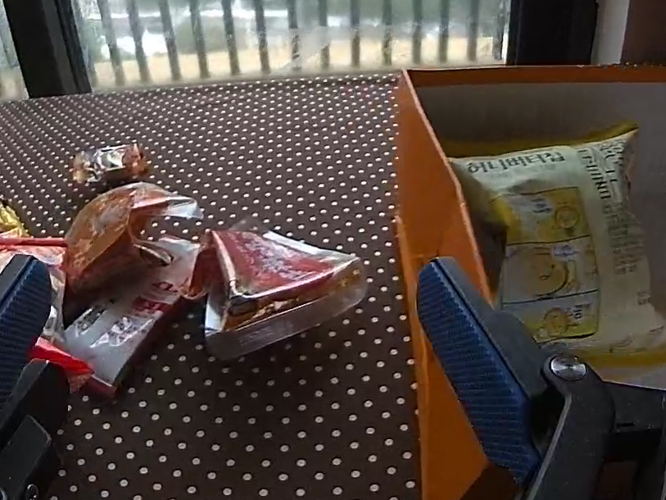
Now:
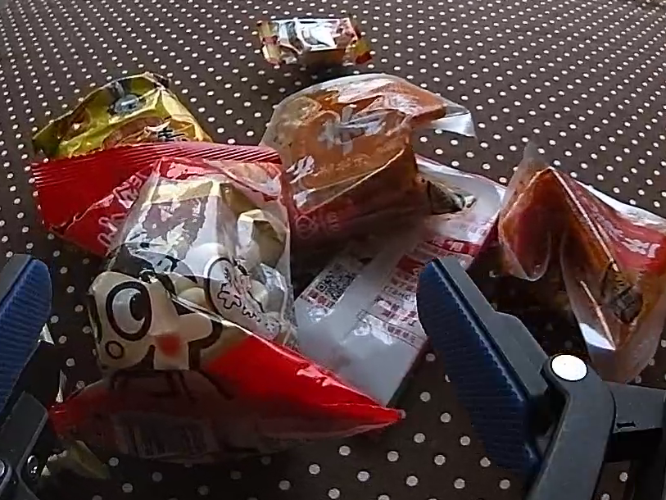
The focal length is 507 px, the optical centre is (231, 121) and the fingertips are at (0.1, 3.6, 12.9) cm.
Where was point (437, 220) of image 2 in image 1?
[155, 271]
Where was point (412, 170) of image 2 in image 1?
[131, 242]
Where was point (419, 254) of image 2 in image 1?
[148, 294]
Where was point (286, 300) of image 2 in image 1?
[57, 324]
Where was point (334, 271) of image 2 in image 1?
[94, 308]
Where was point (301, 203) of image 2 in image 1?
[75, 269]
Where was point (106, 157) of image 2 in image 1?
out of view
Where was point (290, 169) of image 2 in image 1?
[72, 249]
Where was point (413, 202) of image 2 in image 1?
[136, 261]
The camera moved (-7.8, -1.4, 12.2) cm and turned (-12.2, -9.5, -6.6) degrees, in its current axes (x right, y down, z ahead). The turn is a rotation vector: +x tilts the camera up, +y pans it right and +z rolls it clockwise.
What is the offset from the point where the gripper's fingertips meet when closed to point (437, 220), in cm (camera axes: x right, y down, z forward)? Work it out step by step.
Match in image 1: (155, 271)
Lens distortion: too large to triangulate
Depth by eye ≈ 17.8 cm
Right of the camera ≈ 7.8 cm
Down from the camera ≈ 3.7 cm
From the fingertips = (right, down, depth) − fingertips = (7.8, 3.7, 17.8) − (0.1, 3.6, 12.9) = (7.7, 0.1, 4.9) cm
Would the fingertips close on that exact spot? no
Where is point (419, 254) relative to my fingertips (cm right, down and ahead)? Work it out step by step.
Match in image 1: (148, 294)
Lens distortion: too large to triangulate
Depth by eye ≈ 17.4 cm
Right of the camera ≈ 7.0 cm
Down from the camera ≈ 4.9 cm
From the fingertips = (right, down, depth) − fingertips = (7.0, 4.9, 17.4) − (0.1, 3.6, 12.9) = (6.9, 1.3, 4.5) cm
Would the fingertips close on that exact spot? no
